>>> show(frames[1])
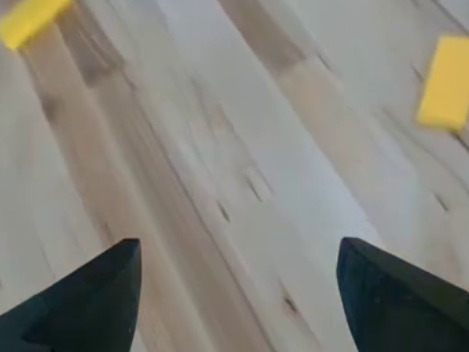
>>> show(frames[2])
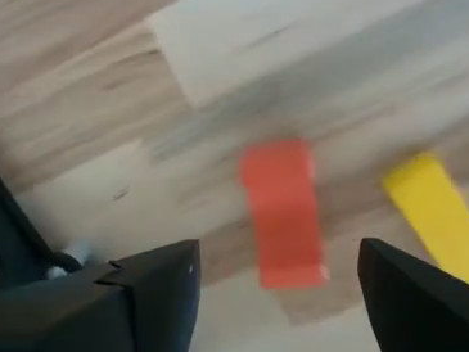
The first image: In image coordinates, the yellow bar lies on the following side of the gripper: right.
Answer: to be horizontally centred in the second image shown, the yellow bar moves left.
